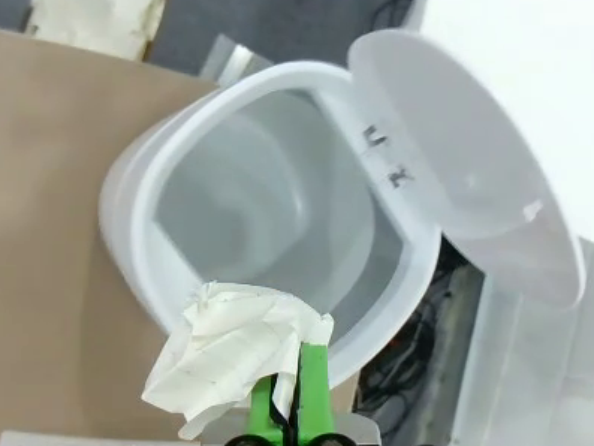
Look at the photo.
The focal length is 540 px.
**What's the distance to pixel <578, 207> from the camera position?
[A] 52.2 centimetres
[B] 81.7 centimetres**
A

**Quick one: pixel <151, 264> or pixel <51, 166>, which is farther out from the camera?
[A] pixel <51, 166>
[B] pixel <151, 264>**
A

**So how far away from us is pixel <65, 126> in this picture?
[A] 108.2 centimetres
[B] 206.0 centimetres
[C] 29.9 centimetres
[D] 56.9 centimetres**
C

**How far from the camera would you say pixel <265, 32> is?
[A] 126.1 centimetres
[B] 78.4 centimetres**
A

